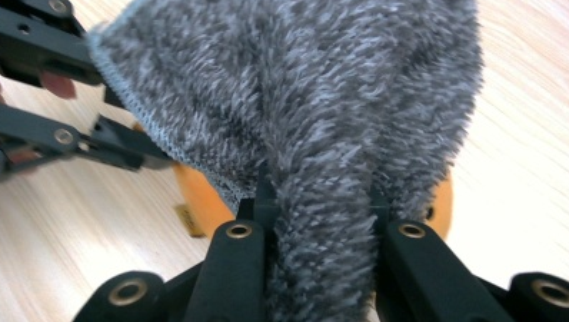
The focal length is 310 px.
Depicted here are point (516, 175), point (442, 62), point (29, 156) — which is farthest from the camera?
point (516, 175)

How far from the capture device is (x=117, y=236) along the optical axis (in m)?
0.196

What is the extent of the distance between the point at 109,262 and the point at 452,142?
199mm

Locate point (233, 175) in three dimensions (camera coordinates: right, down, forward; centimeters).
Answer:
(-1.6, 0.4, 9.6)

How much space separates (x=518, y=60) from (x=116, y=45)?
29.8cm

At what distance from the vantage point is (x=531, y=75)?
250 mm

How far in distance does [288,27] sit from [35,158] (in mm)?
104

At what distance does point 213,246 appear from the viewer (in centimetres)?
6.6

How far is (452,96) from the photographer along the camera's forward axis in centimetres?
9.2

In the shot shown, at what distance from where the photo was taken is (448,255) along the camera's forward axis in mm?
65

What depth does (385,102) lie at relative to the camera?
7.6 centimetres

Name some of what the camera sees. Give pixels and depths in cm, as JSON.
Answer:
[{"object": "cloth", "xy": [322, 83], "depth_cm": 7.4}]

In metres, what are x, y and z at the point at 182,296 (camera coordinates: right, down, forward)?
(-0.021, 0.028, 0.063)

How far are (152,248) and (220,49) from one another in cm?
15.4

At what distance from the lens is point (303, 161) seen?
7.4 cm

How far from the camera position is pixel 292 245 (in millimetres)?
72

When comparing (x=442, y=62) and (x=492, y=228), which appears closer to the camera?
(x=442, y=62)

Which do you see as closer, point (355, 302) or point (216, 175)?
point (355, 302)
